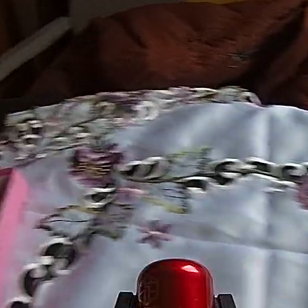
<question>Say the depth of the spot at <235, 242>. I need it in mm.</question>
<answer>257 mm</answer>
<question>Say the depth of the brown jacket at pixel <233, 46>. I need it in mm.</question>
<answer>595 mm</answer>
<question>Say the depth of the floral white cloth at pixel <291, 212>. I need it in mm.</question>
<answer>273 mm</answer>
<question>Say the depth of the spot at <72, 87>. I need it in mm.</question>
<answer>774 mm</answer>
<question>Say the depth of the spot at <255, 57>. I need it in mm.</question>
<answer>591 mm</answer>
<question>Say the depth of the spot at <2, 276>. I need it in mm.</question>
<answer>260 mm</answer>
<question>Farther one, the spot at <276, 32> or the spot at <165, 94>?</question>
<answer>the spot at <276, 32></answer>
